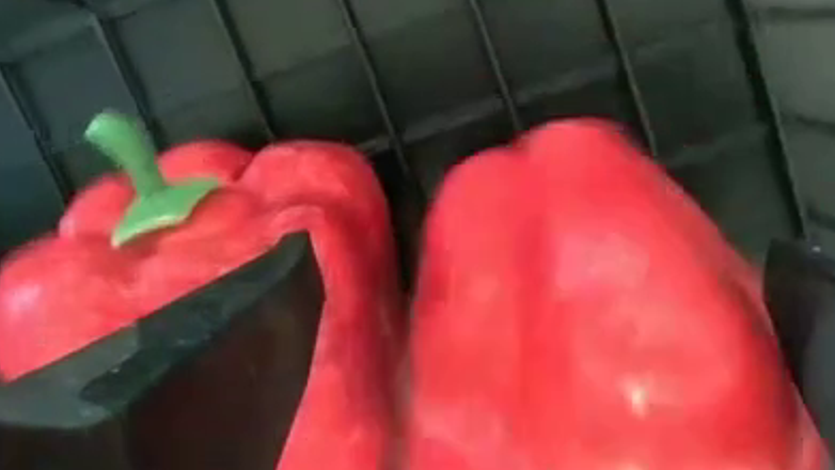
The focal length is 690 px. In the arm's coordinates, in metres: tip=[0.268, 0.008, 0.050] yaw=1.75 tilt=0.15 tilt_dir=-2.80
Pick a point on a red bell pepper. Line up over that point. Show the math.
Red bell pepper: at (603, 409)
Where the gripper would land: (548, 265)
Gap right in the picture ≈ 0.007 m
Gap up in the picture ≈ -0.012 m
Picture right, in the arm's axes = (cos(yaw), sin(yaw)) = (cos(1.75), sin(1.75)) = (-0.178, 0.984)
Picture up, in the arm's axes = (-sin(yaw), cos(yaw)) = (-0.984, -0.178)
Move = gap right · picture right + gap up · picture up = 0.007 · (-0.178, 0.984) + (-0.012) · (-0.984, -0.178) = (0.011, 0.009) m
Goal = tip + move = (0.268, 0.008) + (0.011, 0.009) = (0.279, 0.017) m
Length of the move = √(0.011² + 0.009²) = 0.014 m
Lined up already (within 0.02 m)? 0.014 < 0.02, so yes
